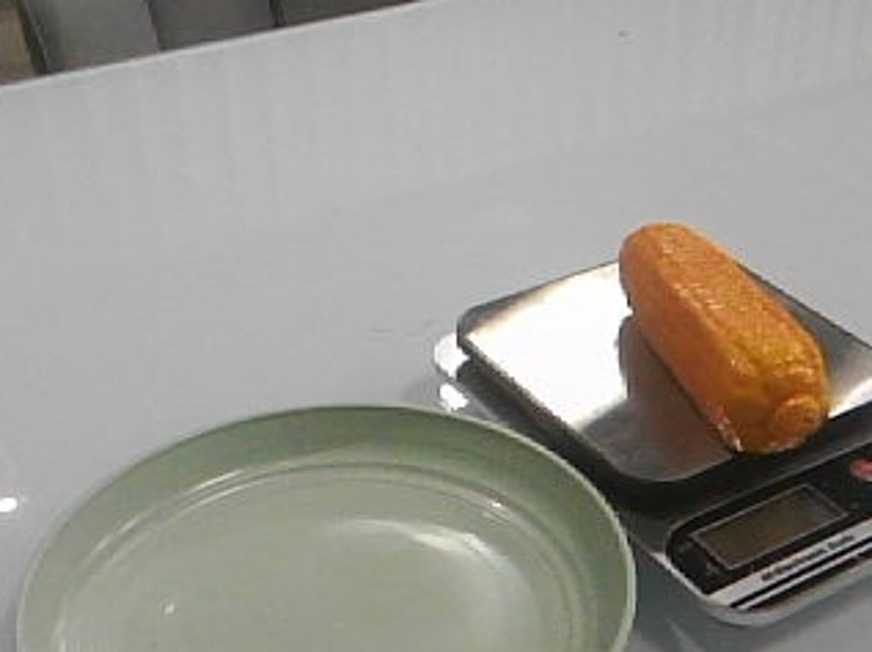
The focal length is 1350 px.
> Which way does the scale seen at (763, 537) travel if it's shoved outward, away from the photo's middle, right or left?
right
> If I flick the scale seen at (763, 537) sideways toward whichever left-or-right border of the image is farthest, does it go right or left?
left
